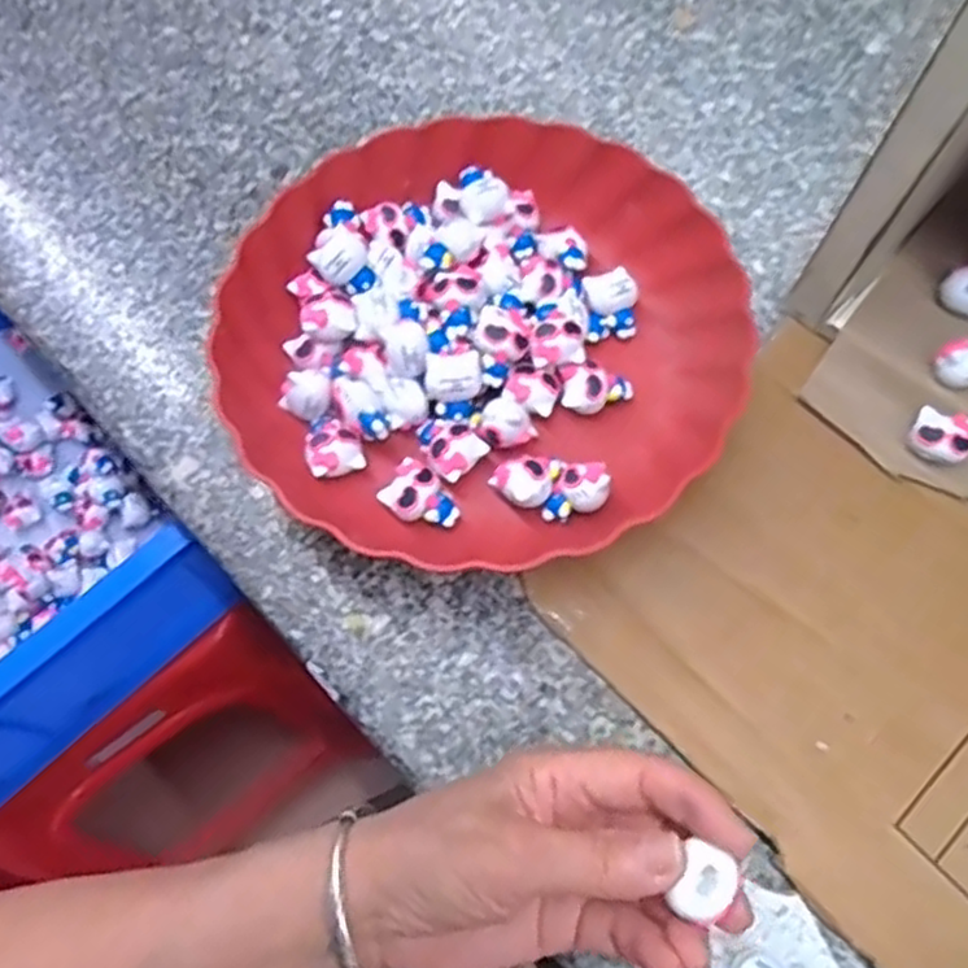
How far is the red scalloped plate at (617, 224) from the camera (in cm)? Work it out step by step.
Edge pixels: (208, 342), (757, 342)
Real span ~ 26.9 cm
Apparent span = 757 - 208 = 549 px
Focal length ~ 840 px
Depth = focal length * real span / apparent span = 840 * 26.9 / 549 = 41.2 cm
